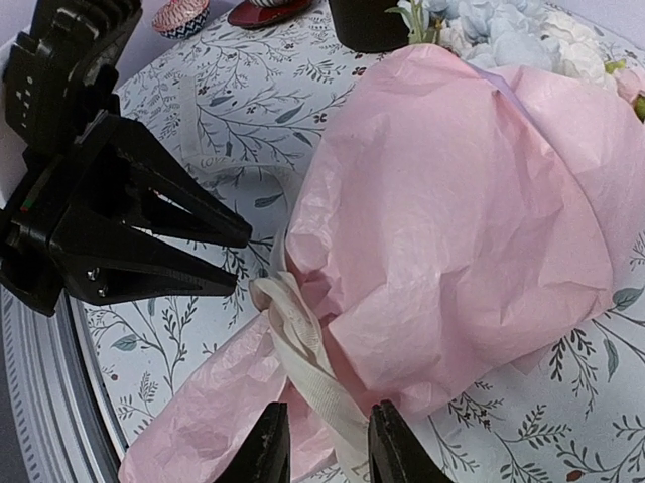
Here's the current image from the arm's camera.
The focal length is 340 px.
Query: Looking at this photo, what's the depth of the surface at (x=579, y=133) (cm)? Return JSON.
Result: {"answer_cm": 12.5}
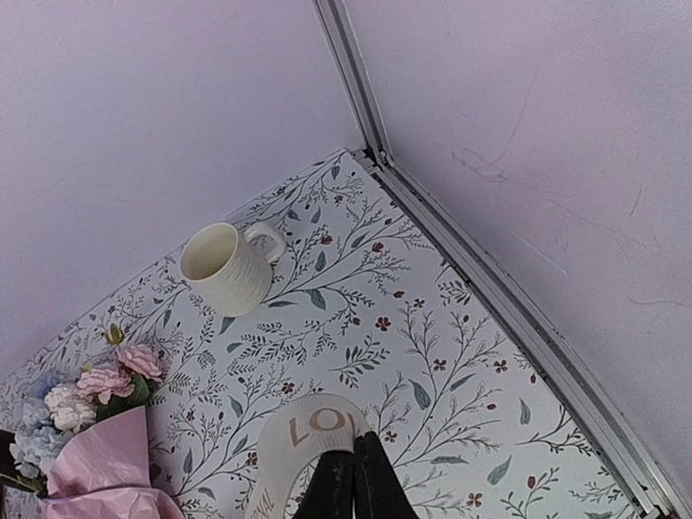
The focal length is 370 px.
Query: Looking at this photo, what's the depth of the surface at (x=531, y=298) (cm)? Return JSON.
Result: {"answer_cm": 39.9}
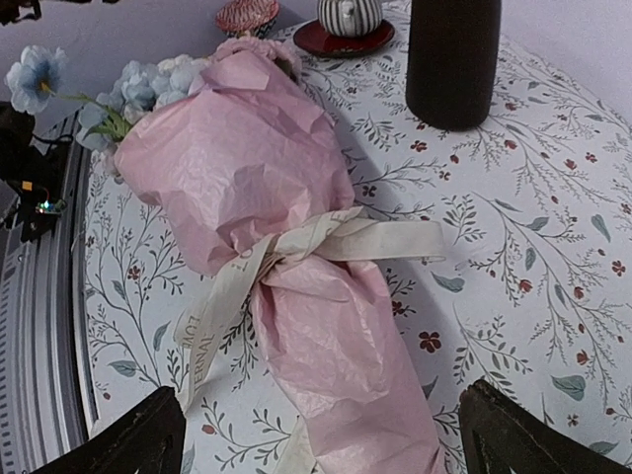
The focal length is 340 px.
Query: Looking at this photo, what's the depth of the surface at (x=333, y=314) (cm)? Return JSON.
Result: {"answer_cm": 18.7}
